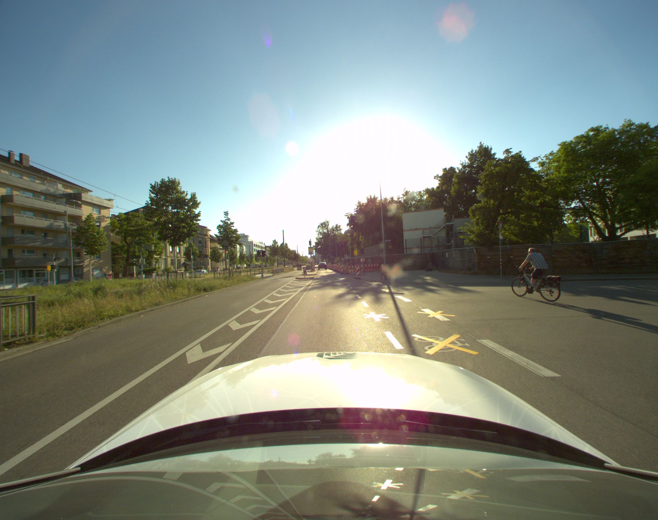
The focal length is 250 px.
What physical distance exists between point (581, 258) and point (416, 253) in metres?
21.9

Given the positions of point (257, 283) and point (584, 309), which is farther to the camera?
point (257, 283)

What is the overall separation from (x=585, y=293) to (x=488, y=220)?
35.0 ft

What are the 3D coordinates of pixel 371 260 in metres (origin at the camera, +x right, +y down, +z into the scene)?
(5.45, 0.24, 35.09)

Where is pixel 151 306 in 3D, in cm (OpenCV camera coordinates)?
(-667, 172, 901)

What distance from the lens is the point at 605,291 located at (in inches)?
380

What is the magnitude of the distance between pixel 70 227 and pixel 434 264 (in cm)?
5593

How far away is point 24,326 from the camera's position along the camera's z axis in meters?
5.18

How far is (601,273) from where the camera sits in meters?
16.3

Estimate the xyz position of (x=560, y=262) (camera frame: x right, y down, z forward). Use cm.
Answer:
(1599, 31, 1731)

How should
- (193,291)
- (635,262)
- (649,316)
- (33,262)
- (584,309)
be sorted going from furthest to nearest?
(33,262), (635,262), (193,291), (584,309), (649,316)

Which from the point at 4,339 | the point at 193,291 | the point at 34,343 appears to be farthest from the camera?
the point at 193,291

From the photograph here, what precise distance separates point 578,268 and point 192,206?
83.6 ft

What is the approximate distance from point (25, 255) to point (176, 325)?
160ft

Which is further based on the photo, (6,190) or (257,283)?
(6,190)

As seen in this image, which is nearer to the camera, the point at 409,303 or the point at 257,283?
the point at 409,303

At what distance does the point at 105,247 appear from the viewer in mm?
22384

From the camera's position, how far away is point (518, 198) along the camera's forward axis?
17104 mm

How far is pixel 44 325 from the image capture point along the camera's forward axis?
6489 mm

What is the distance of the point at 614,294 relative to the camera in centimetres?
906

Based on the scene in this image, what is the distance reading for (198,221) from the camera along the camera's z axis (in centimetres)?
1467

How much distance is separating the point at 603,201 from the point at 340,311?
43279mm

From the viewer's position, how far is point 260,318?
6916mm
